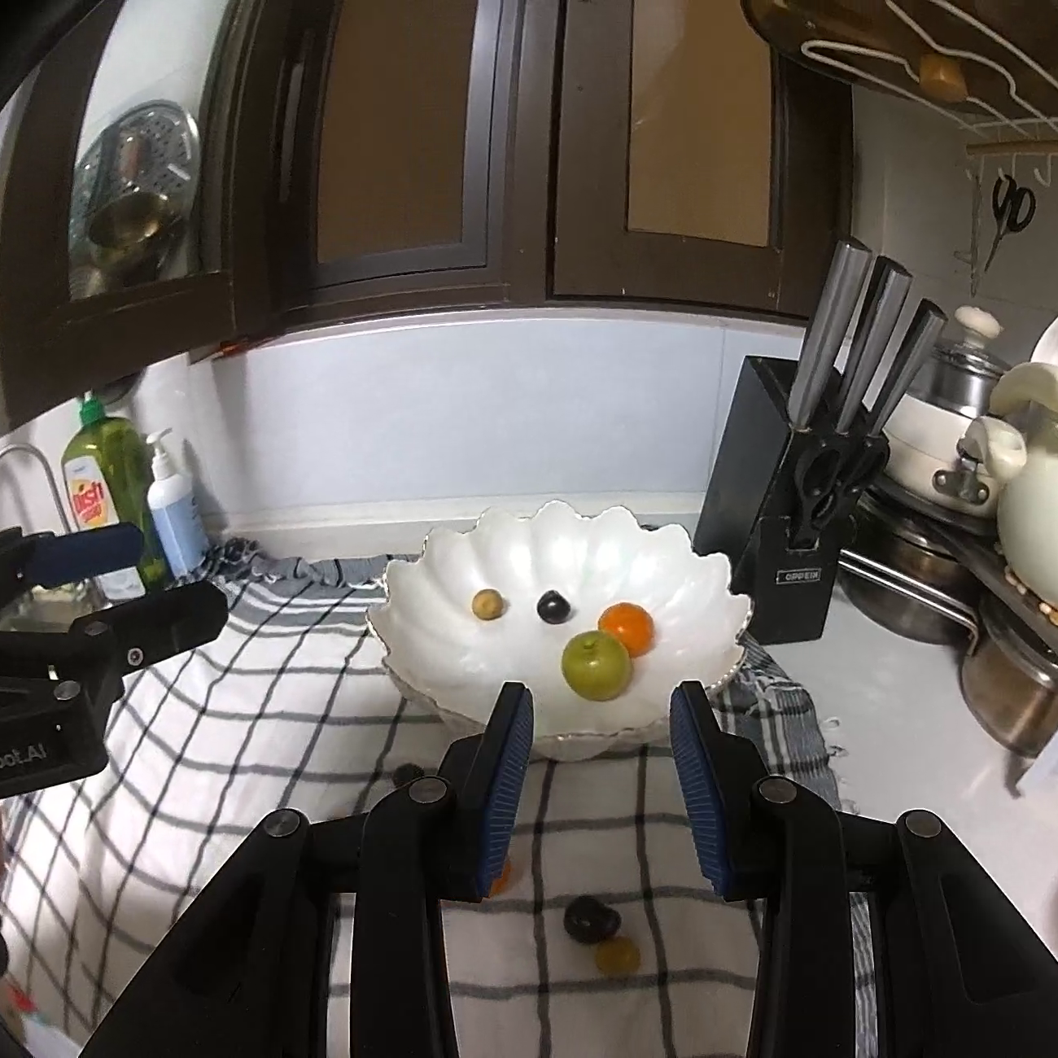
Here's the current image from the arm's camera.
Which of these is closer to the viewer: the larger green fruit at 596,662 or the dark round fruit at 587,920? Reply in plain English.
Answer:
Between the larger green fruit at 596,662 and the dark round fruit at 587,920, the one more in the foreground is the dark round fruit.
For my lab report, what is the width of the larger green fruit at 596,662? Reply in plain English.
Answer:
The estimated width of the larger green fruit at 596,662 is 49mm.
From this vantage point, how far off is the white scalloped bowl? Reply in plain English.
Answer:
The distance between the lens and the white scalloped bowl is 379mm.
